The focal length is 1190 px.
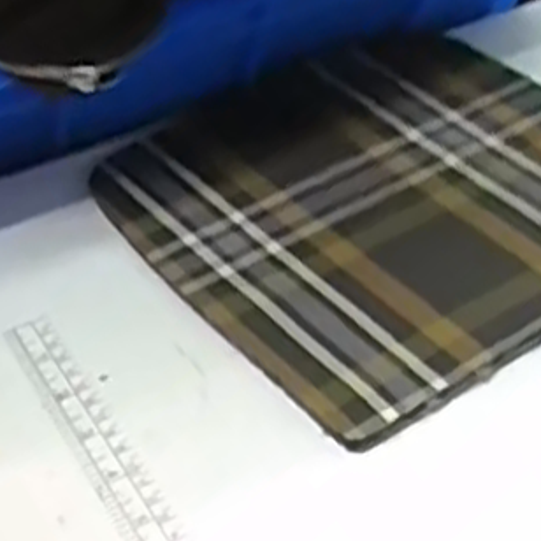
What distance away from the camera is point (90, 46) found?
0.595 metres

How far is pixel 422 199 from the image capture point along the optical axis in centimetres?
58.8

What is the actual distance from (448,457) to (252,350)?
3.89 inches

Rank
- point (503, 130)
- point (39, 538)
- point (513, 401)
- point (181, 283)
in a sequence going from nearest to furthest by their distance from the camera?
1. point (39, 538)
2. point (513, 401)
3. point (181, 283)
4. point (503, 130)

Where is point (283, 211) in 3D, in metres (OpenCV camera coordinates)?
(0.006, -0.029, 0.589)

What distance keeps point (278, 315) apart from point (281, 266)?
0.111 ft

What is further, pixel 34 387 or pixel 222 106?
pixel 222 106

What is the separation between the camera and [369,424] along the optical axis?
48.4 cm

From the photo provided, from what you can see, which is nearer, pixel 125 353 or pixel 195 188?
pixel 125 353

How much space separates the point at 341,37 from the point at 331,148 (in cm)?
9.9

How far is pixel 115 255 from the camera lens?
565 mm

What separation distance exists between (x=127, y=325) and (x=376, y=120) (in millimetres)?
196

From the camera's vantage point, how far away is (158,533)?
1.462ft

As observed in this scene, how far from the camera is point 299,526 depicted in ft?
1.464

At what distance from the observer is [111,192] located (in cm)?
59.9

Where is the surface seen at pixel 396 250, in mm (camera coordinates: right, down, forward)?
(59, -9, 564)

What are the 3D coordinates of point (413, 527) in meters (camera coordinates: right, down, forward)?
(0.055, 0.098, 0.448)

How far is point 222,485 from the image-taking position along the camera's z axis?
46.0cm

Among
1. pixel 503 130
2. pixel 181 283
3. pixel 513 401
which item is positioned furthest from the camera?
pixel 503 130

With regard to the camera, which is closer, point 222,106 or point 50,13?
point 50,13

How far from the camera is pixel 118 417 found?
493 millimetres

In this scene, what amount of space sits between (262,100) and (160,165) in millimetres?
81

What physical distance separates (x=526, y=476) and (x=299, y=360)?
10.7cm
